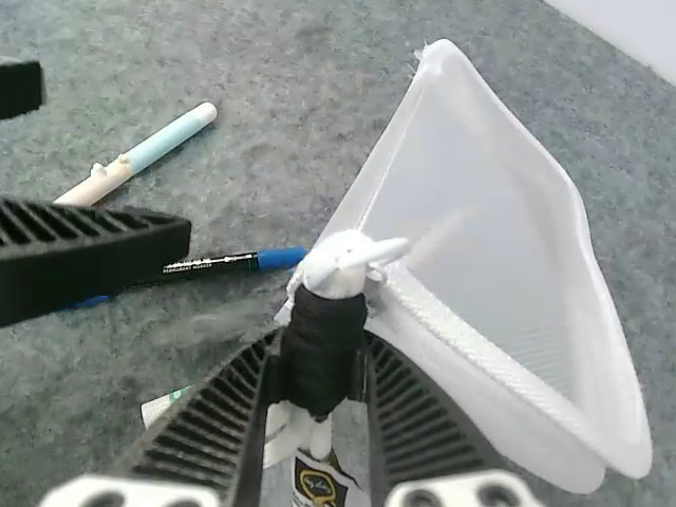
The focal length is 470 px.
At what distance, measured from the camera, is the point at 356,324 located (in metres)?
0.122

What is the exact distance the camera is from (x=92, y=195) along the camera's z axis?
0.898 feet

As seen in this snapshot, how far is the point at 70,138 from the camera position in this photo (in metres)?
0.313

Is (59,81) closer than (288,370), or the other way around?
(288,370)

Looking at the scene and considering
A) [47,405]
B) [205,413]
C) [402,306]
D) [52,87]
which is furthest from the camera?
[52,87]

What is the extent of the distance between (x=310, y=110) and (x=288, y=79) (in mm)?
34

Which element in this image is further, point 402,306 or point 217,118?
point 217,118

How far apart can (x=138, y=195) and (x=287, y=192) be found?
0.093m

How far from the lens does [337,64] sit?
0.381 meters

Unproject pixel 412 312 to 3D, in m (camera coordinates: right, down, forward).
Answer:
(0.019, 0.018, 0.143)

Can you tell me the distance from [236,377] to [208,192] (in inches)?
8.72

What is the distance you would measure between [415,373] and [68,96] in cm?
33.1

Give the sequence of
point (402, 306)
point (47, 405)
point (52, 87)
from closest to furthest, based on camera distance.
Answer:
point (402, 306)
point (47, 405)
point (52, 87)

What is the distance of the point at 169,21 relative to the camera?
374 millimetres

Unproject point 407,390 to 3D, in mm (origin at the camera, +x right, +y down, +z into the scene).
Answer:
(13, 30, 104)

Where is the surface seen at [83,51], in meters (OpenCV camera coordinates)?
(-0.193, -0.148, 0.349)

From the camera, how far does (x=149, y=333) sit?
0.251 m

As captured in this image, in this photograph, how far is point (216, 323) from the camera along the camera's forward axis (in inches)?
10.13

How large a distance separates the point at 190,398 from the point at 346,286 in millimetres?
44

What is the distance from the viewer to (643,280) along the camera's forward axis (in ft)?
1.119

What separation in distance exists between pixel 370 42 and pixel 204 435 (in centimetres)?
38.3

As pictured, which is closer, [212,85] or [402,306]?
[402,306]

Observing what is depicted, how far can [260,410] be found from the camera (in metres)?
0.103
